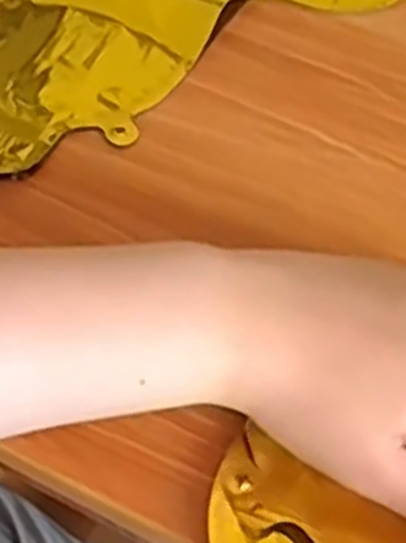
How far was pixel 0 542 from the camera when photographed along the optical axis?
49.3 cm

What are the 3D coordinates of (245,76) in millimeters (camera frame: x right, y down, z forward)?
(21, -96, 449)

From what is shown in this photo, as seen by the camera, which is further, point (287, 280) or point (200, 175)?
point (200, 175)

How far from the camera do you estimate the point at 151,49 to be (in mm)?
454

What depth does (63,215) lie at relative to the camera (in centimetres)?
41.1

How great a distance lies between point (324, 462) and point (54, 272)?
113 millimetres

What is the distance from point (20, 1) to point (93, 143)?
104 mm

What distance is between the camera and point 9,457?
0.350 meters

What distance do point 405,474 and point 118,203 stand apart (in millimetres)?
180

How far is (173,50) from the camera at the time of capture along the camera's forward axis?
454 millimetres

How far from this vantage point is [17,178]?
413mm

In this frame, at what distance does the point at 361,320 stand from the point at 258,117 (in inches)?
6.02

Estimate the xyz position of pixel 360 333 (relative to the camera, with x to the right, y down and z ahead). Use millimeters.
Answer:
(54, 21, 314)

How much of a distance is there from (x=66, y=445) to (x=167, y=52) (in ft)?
0.678

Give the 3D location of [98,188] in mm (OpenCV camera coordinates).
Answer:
(-47, -38, 417)

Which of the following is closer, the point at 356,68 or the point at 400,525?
the point at 400,525

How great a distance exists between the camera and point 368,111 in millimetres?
437

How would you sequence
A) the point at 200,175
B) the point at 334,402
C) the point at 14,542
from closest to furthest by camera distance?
1. the point at 334,402
2. the point at 200,175
3. the point at 14,542

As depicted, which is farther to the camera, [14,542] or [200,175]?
[14,542]

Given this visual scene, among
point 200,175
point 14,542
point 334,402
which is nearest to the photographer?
point 334,402

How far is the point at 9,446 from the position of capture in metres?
0.349

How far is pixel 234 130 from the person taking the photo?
1.418ft

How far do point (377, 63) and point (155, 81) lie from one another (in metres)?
0.110
